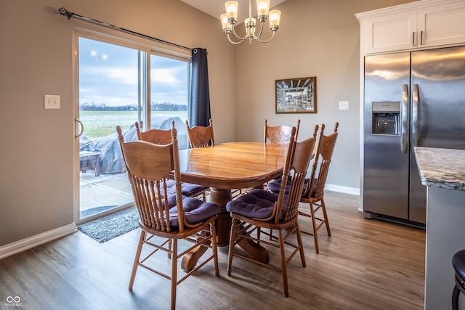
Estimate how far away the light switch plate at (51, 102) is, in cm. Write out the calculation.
Endpoints: (43, 102), (60, 102)
Real size ≈ 14.5 cm
Size in pixels = 60 - 43 = 17 px
Focal length ≈ 270 px
Depth = focal length · real size / size in pixels = 270 · 14.5 / 17 = 230.3 cm
